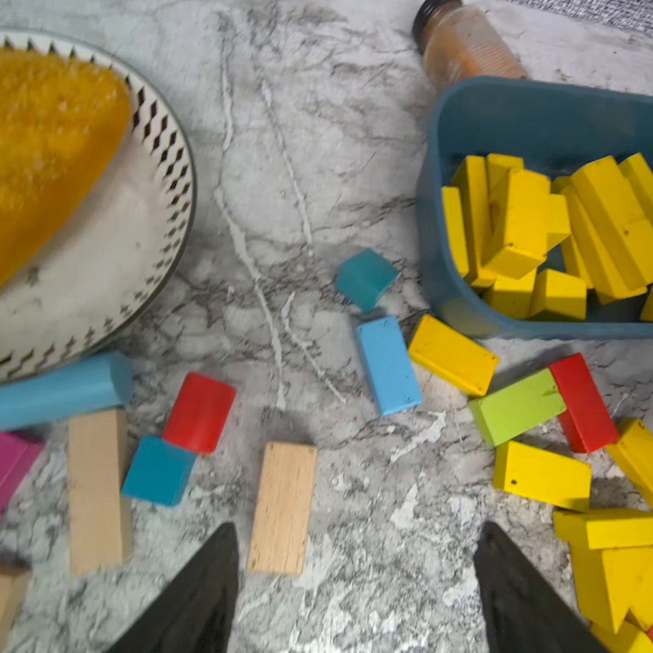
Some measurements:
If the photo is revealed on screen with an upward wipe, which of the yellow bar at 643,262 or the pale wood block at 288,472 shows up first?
the pale wood block
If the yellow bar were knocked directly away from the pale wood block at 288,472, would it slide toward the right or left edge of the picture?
right
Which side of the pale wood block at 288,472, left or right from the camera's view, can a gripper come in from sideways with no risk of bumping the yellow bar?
left
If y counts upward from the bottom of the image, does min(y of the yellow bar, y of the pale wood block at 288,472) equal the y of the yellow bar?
no
